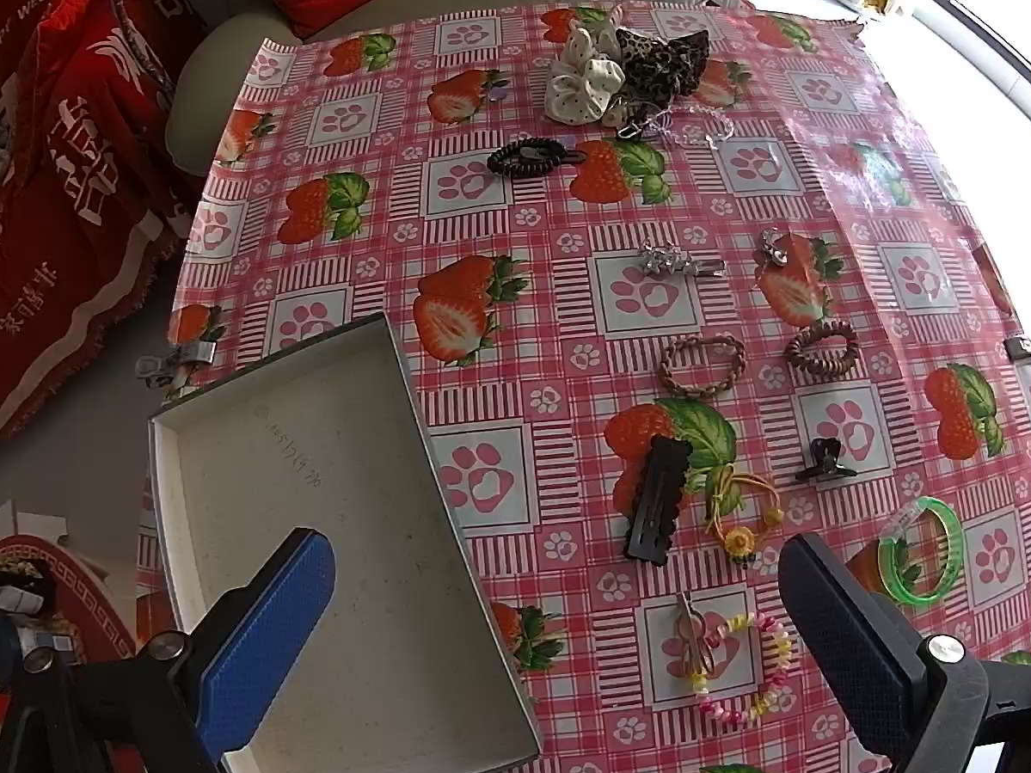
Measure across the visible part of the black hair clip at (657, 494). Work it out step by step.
Physical size ~ 7.8 cm
Edge pixels: (643, 561), (670, 437)
Size in the image = sqrt((670 - 643)**2 + (561 - 437)**2) = 127 px
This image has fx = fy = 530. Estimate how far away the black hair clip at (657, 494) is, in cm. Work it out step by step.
Distance = focal length * physical size / size in the image = 530 * 7.8 / 127 = 32.6 cm
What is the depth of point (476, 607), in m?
0.292
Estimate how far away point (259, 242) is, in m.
0.405
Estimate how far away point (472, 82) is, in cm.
46.5
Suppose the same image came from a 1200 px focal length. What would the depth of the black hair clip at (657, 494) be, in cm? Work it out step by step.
Distance = focal length * physical size / size in the image = 1200 * 7.8 / 127 = 73.7 cm
